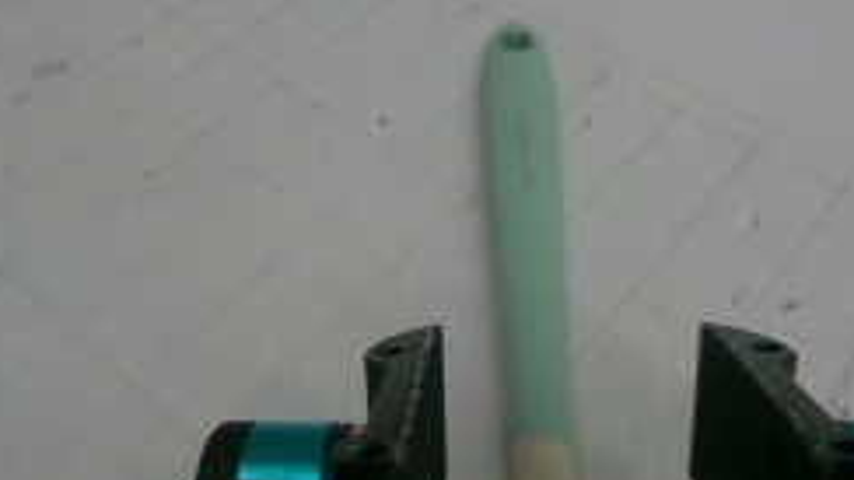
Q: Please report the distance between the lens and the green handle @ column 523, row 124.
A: 16.2 cm
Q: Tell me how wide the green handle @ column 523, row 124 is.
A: 1.3 cm
